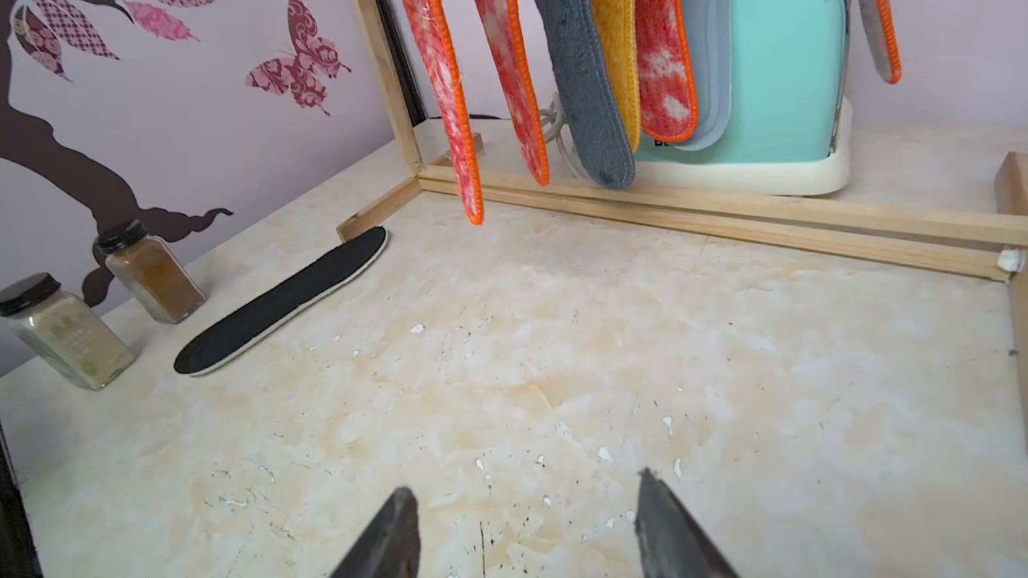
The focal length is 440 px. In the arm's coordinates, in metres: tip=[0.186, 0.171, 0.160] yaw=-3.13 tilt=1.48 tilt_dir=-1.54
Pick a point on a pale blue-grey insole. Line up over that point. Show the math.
Pale blue-grey insole: pixel (714, 15)
Where the gripper would land: below the image
Gap right in the image ≈ 0.150 m
Gap up in the image ≈ 0.326 m
Image right, in the arm's axes = (cos(yaw), sin(yaw)) = (cos(-3.13), sin(-3.13)) = (-1.000, -0.012)
Image up, in the arm's axes = (-sin(yaw), cos(yaw)) = (0.012, -1.000)
Move = gap right · image right + gap up · image up = 0.150 · (-1.000, -0.012) + 0.326 · (0.012, -1.000) = (-0.146, -0.328) m
Goal = tip + move = (0.186, 0.171) + (-0.146, -0.328) = (0.040, -0.157) m
Length of the move = √((-0.146)² + (-0.328)²) = 0.359 m
Lined up before the move (within 0.02 m)? 0.359 ≥ 0.02, so no
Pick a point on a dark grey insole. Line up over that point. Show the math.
Dark grey insole: pixel (583, 51)
Where the gripper would land: below the image
Gap right in the image ≈ 0.044 m
Gap up in the image ≈ 0.273 m
Image right, in the arm's axes = (cos(yaw), sin(yaw)) = (cos(-3.13), sin(-3.13)) = (-1.000, -0.012)
Image up, in the arm's axes = (-sin(yaw), cos(yaw)) = (0.012, -1.000)
Move = gap right · image right + gap up · image up = 0.044 · (-1.000, -0.012) + 0.273 · (0.012, -1.000) = (-0.041, -0.274) m
Goal = tip + move = (0.186, 0.171) + (-0.041, -0.274) = (0.145, -0.103) m
Length of the move = √((-0.041)² + (-0.274)²) = 0.277 m
Lined up before the move (within 0.02 m)? 0.277 ≥ 0.02, so no
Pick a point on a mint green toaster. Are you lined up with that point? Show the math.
Mint green toaster: pixel (792, 77)
Where the gripper would land: below the image
Gap right in the image ≈ 0.211 m
Gap up in the image ≈ 0.323 m
Image right, in the arm's axes = (cos(yaw), sin(yaw)) = (cos(-3.13), sin(-3.13)) = (-1.000, -0.012)
Image up, in the arm's axes = (-sin(yaw), cos(yaw)) = (0.012, -1.000)
Move = gap right · image right + gap up · image up = 0.211 · (-1.000, -0.012) + 0.323 · (0.012, -1.000) = (-0.207, -0.326) m
Goal = tip + move = (0.186, 0.171) + (-0.207, -0.326) = (-0.021, -0.155) m
Length of the move = √((-0.207)² + (-0.326)²) = 0.386 m
Lined up (within 0.02 m)? 0.386 ≥ 0.02, so no
